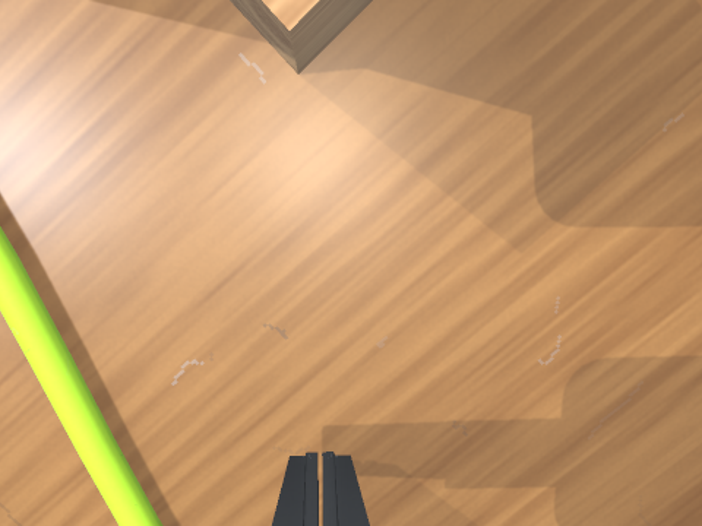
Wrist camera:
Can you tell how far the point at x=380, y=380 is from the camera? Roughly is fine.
11 cm
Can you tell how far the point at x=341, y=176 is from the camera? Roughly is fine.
10 cm
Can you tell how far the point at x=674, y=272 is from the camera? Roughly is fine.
10 cm
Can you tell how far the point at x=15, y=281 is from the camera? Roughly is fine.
9 cm
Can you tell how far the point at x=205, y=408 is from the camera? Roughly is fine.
10 cm
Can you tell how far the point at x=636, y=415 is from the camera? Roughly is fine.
11 cm
